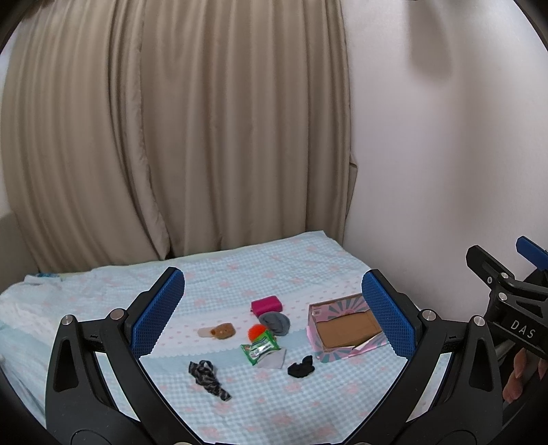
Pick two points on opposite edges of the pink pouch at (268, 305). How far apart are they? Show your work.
True size ~ 11.3 cm
Edges: (250, 310), (281, 302)
Apparent size = sqrt((281 - 250)**2 + (310 - 302)**2) = 32 px
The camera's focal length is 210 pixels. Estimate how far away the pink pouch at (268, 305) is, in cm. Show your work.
Distance from the camera = focal length * true size / apparent size = 210 * 11.3 / 32 = 74.2 cm
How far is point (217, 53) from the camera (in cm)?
79.9
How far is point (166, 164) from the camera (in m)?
0.96
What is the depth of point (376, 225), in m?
1.04
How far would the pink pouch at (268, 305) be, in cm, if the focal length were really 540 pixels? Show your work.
Distance from the camera = focal length * true size / apparent size = 540 * 11.3 / 32 = 190.7 cm
